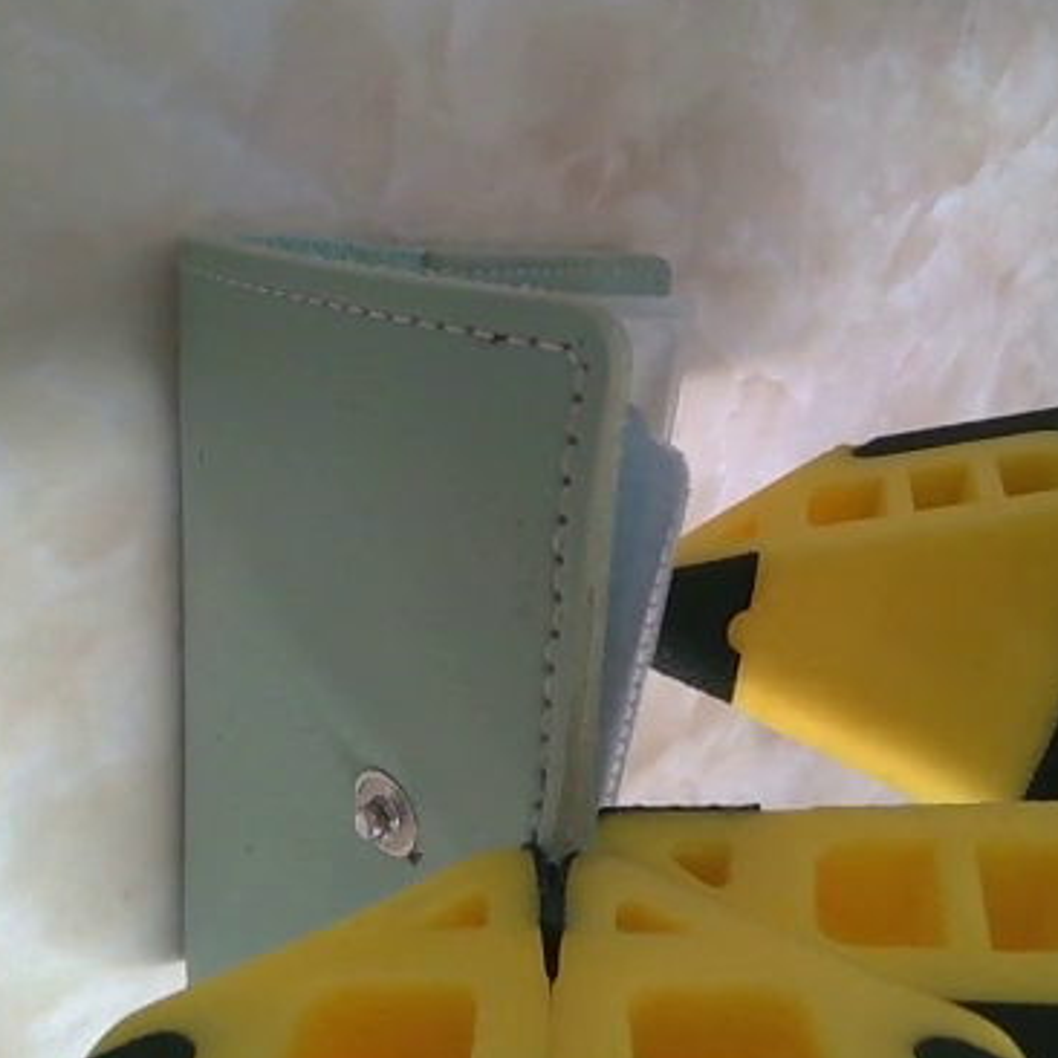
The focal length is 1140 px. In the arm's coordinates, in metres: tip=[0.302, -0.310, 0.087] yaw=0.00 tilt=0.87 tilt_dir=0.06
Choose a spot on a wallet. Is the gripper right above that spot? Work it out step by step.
Wallet: pixel (432, 484)
Spot straight below the gripper: (384, 809)
Error right in the picture ≈ 0.005 m
Error up in the picture ≈ 0.032 m
Picture right, in the arm's axes = (cos(yaw), sin(yaw)) = (cos(0.00), sin(0.00)) = (1.000, 0.000)
Picture up, in the arm's axes = (-sin(yaw), cos(yaw)) = (0.000, 1.000)
Move = error right * picture right + error up * picture up = 0.005 * (1.000, 0.000) + 0.032 * (0.000, 1.000) = (0.005, 0.032) m
New position = tip + move = (0.302, -0.310) + (0.005, 0.032) = (0.307, -0.278) m
Distance to move = sqrt(0.005^2 + 0.032^2) = 0.032 m
Lined up (within 0.02 m)? 0.032 >= 0.02, so no
